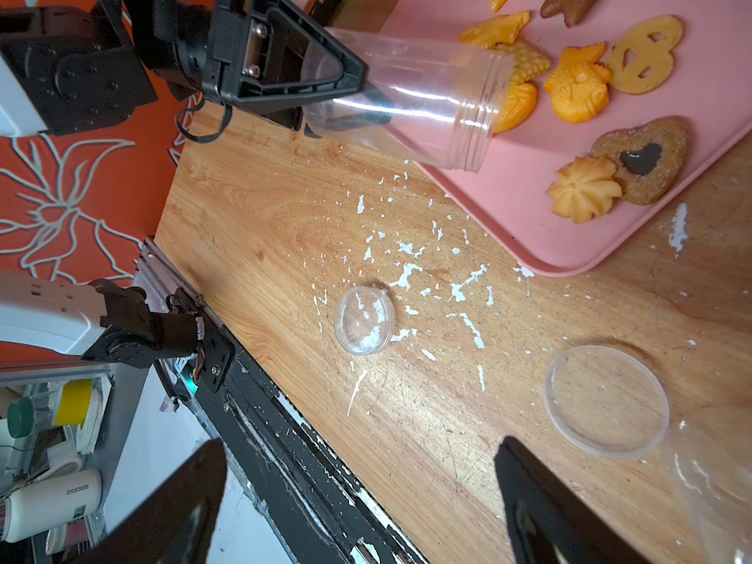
Using camera axes x right, y down, z forward, what displacement in millimeters would take the gripper's fingertips to the flat lid?
[162, 28, 114]
Locate the cookies relative to the gripper fingertips. Express the answer as x, y, z in millimeters on the camera axes x right, y down, z forward.
[152, -172, 127]
